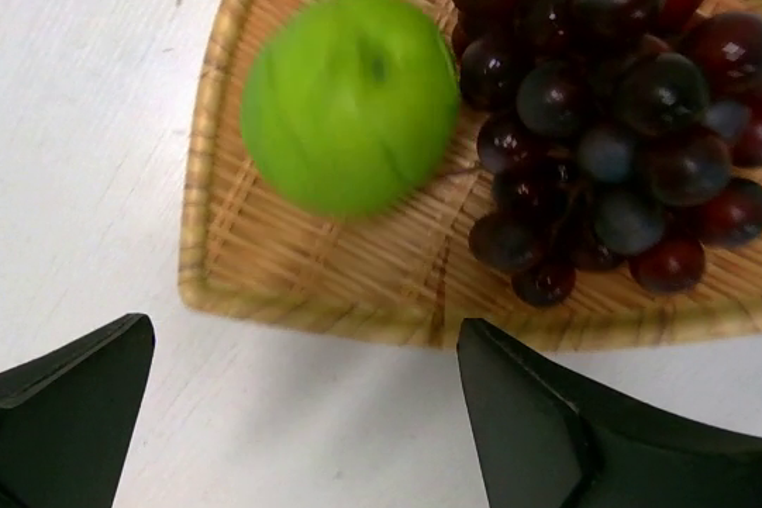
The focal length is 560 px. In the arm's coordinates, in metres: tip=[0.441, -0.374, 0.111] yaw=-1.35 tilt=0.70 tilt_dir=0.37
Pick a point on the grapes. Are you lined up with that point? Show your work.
Grapes: at (607, 93)
Where the gripper would land if it went straight down: (330, 278)
Error right in the picture ~ 0.079 m
Error up in the picture ~ 0.062 m
Picture right, in the arm's axes = (cos(yaw), sin(yaw)) = (cos(-1.35), sin(-1.35)) = (0.219, -0.976)
Picture up, in the arm's axes = (-sin(yaw), cos(yaw)) = (0.976, 0.219)
Move = error right * picture right + error up * picture up = 0.079 * (0.219, -0.976) + 0.062 * (0.976, 0.219) = (0.078, -0.064) m
Target = tip + move = (0.441, -0.374) + (0.078, -0.064) = (0.519, -0.438) m
Distance to move = sqrt(0.078**2 + (-0.064)**2) = 0.101 m
Lined up (within 0.02 m)? 0.101 >= 0.02, so no
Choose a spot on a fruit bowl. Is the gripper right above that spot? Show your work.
Fruit bowl: at (304, 283)
Where the gripper would land if it went straight down: (330, 278)
Error right in the picture ~ -0.010 m
Error up in the picture ~ -0.002 m
Picture right, in the arm's axes = (cos(yaw), sin(yaw)) = (cos(-1.35), sin(-1.35)) = (0.219, -0.976)
Picture up, in the arm's axes = (-sin(yaw), cos(yaw)) = (0.976, 0.219)
Move = error right * picture right + error up * picture up = -0.010 * (0.219, -0.976) + (-0.002) * (0.976, 0.219) = (-0.004, 0.009) m
Target = tip + move = (0.441, -0.374) + (-0.004, 0.009) = (0.437, -0.365) m
Distance to move = sqrt((-0.004)**2 + 0.009**2) = 0.010 m
Lined up (within 0.02 m)? 0.010 < 0.02, so yes
